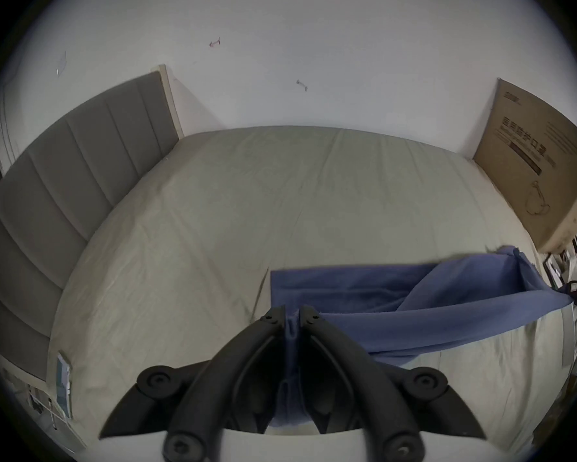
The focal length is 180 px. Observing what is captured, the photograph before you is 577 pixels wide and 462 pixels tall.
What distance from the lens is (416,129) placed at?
587 millimetres

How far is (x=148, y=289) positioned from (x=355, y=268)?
34.0cm

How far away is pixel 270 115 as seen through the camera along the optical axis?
2.166 ft

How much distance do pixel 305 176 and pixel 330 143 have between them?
0.213 meters

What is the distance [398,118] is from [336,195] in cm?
56.5

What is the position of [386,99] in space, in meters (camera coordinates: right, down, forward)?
(0.378, -0.514, 0.529)

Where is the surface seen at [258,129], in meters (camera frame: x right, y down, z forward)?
(-0.118, -0.396, 0.648)

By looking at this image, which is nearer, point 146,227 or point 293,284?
point 293,284

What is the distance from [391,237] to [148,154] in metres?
0.820

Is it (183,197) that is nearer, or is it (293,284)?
(293,284)

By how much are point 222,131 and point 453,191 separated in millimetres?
873

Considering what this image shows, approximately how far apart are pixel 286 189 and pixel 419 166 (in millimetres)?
434

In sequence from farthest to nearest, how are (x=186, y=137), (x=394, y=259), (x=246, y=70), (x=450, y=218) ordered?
(x=186, y=137) > (x=246, y=70) > (x=450, y=218) > (x=394, y=259)

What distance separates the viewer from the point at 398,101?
0.521 metres

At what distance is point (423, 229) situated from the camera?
0.987ft

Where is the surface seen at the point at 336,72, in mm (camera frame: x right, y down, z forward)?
(172, -579, 493)

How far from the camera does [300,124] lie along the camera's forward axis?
2.212 ft

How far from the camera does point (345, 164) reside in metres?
0.448

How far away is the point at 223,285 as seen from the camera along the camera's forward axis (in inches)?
9.95

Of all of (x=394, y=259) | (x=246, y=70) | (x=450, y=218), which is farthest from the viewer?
(x=246, y=70)

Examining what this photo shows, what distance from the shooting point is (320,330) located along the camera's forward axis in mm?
76

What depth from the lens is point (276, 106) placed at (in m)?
0.629
